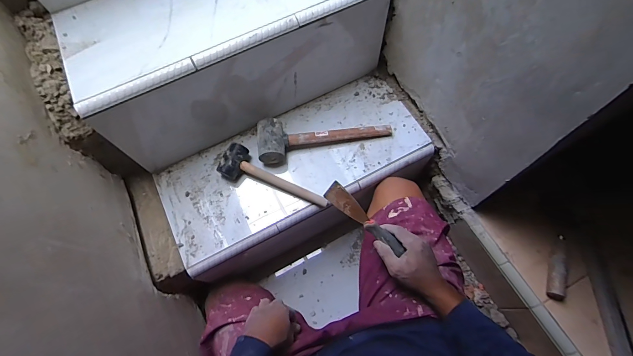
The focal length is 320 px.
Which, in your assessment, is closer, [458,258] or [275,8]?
[275,8]

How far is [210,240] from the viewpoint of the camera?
2.146ft

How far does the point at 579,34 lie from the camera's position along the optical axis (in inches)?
14.70

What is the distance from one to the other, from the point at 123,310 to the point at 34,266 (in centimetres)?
16.6

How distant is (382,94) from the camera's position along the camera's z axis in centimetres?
77.4

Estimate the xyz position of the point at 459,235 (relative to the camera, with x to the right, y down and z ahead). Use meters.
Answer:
(0.362, 0.144, 0.799)

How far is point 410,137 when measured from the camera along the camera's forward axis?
726 millimetres

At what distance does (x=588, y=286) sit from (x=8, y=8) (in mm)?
1243

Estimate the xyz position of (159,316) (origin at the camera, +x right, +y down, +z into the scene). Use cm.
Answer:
(-28.9, 25.6, 58.3)

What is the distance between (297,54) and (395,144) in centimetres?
32.3

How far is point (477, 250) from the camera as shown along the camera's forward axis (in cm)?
75.8

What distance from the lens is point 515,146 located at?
53.8cm

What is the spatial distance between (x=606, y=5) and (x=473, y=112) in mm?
263

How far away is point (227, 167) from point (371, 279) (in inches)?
14.68

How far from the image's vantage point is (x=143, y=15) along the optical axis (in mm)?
582

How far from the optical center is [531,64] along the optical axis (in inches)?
17.37

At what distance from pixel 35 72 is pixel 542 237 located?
1.04 m

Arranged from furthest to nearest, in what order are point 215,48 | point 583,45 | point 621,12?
point 215,48, point 583,45, point 621,12

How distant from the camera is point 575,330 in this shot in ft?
2.08

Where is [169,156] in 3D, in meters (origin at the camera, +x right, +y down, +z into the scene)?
(-0.337, -0.049, 0.727)

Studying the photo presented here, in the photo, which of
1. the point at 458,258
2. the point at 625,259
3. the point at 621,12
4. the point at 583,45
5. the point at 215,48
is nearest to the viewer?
the point at 621,12

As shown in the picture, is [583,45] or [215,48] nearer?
[583,45]

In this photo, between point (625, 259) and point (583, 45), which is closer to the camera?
point (583, 45)
